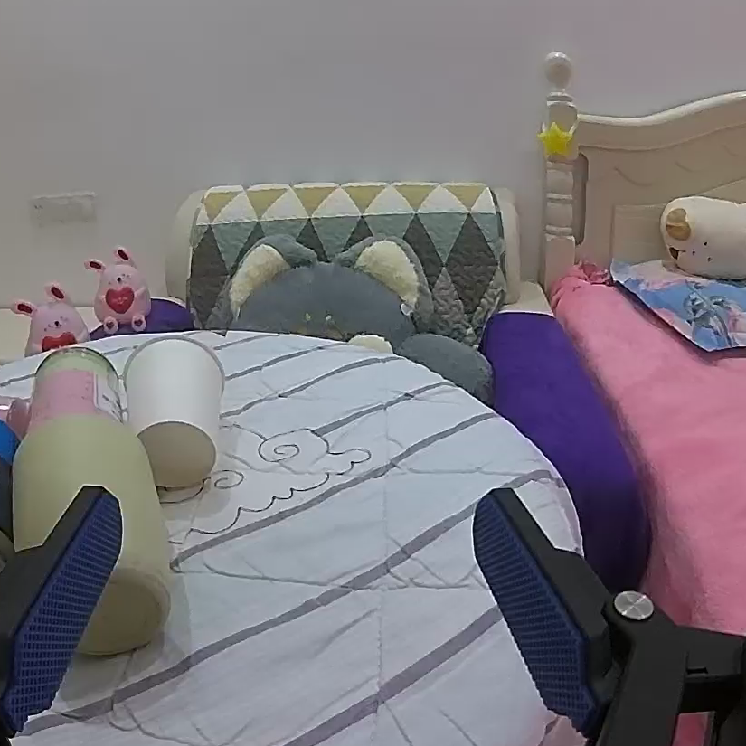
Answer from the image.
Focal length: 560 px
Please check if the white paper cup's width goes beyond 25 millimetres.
Yes
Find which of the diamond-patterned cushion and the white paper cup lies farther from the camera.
The diamond-patterned cushion
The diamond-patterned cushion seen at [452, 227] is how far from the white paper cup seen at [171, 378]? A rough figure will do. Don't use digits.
Eight hundred fifty-six millimetres
